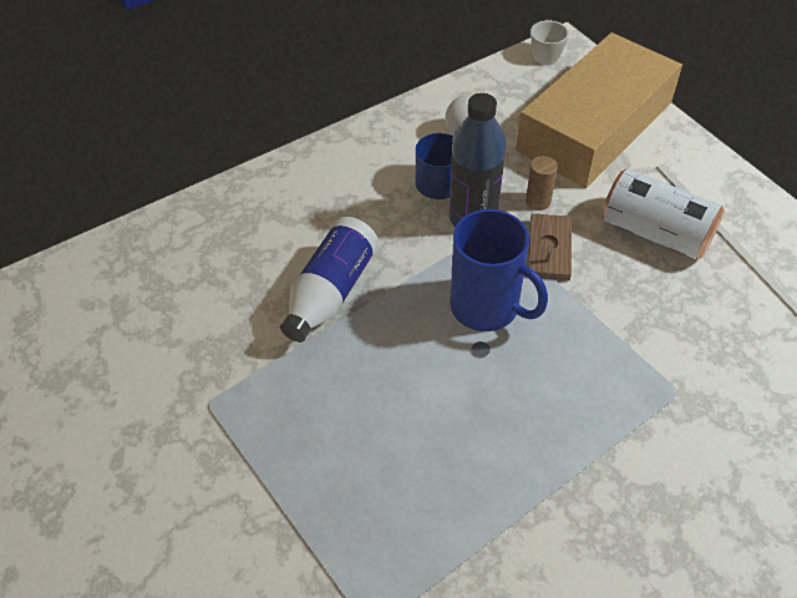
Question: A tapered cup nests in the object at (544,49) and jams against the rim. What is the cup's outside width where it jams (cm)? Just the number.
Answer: 4.8

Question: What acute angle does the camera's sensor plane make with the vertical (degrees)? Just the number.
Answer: 53

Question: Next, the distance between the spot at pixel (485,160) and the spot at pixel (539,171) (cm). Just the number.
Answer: 9.9

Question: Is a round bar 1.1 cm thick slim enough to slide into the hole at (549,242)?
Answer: yep

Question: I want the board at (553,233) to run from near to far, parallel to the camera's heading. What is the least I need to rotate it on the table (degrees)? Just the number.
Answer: 8

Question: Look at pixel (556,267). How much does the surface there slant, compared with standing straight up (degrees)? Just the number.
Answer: 88

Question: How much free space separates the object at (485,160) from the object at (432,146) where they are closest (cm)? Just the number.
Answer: 1.1

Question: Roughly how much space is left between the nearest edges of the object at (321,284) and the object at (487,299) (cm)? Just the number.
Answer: 9.6

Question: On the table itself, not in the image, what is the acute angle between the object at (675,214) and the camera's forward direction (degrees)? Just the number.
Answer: 57

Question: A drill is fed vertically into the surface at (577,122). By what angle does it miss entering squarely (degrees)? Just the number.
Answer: 0

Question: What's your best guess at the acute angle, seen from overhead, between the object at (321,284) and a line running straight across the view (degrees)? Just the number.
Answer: 65

